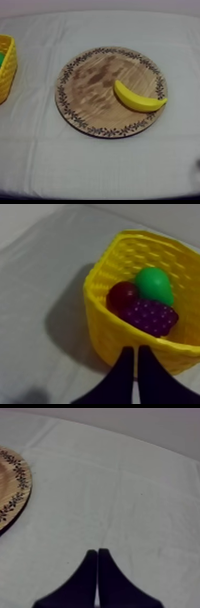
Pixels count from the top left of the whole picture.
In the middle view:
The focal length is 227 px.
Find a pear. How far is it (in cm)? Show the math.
Position in the image: (154, 285)
Opposite edges: (135, 278), (171, 289)
Size in pixels = √((171 − 135)² + (289 − 278)²) = 38 px
True size ≈ 6.3 cm
Depth = focal length × true size ÷ size in pixels = 227 × 6.3 ÷ 38 = 37.6 cm
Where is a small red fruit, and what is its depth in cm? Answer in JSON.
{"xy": [121, 294], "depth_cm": 33.7}
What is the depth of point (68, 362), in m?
0.280
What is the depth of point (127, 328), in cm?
20.9
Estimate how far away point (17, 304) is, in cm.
32.7
